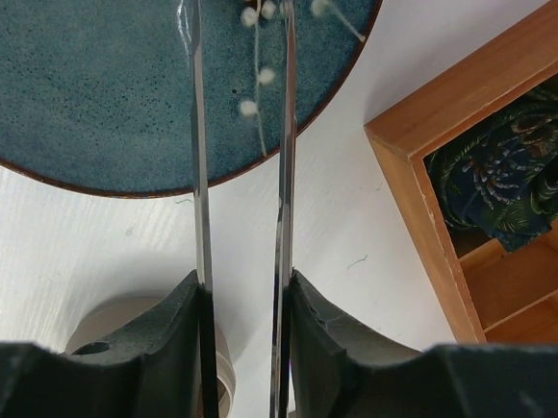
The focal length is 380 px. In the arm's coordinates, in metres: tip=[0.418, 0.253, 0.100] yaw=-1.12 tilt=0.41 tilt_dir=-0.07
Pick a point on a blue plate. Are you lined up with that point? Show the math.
Blue plate: at (67, 90)
Going straight down, the gripper lands at: (215, 188)
Error right in the picture ≈ -0.067 m
Error up in the picture ≈ 0.059 m
Picture right, in the arm's axes = (cos(yaw), sin(yaw)) = (cos(-1.12), sin(-1.12)) = (0.436, -0.900)
Picture up, in the arm's axes = (-sin(yaw), cos(yaw)) = (0.900, 0.436)
Move = error right × picture right + error up × picture up = -0.067 × (0.436, -0.900) + 0.059 × (0.900, 0.436) = (0.024, 0.086) m
Target = tip + move = (0.418, 0.253) + (0.024, 0.086) = (0.442, 0.339) m
Length of the move = √(0.024² + 0.086²) = 0.089 m
Lined up (within 0.02 m)? 0.089 ≥ 0.02, so no
